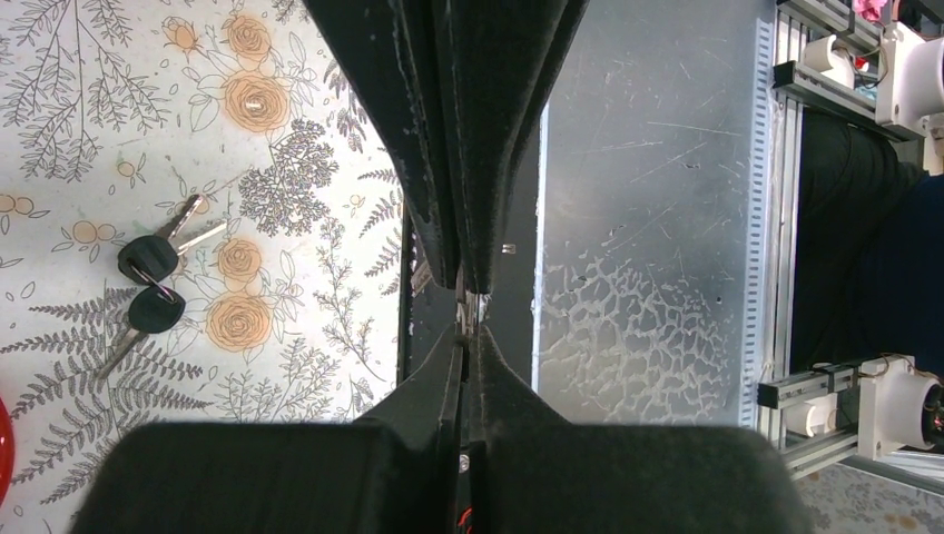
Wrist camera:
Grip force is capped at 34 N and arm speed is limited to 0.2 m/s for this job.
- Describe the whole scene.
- A dark gripper reaches in over a table covered with a white cloth printed with orange flowers and dark leafy sprigs, where a bunch of keys with dark heads lies on the left. To the right is a scratched, silvery-grey panel beside a metal frame with white and black devices mounted on it. Part of a red object shows at the left edge.
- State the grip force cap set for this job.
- The grip force is capped at 34 N.
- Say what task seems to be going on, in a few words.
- Possibly handling or picking up keys.
- Along the approach axis only, how far from the fingertips to the keys located at <150, 284>?
- 94 millimeters
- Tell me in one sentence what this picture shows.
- A close view past a dark gripper shows keys on a floral tablecloth next to a scratched grey panel and a metal frame.
- You're trying to reach the keys located at <150, 284>. Move left or right?
- Left
